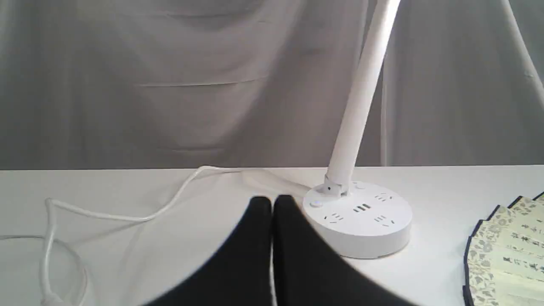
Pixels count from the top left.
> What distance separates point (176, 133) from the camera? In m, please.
Looks like 1.49 meters.
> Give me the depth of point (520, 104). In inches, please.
About 56 inches from the camera.
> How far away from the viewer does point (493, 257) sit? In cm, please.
Estimated at 46 centimeters.
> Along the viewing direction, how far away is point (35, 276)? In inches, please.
Estimated at 17 inches.
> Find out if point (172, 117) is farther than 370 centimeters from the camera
No
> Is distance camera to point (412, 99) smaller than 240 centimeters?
Yes
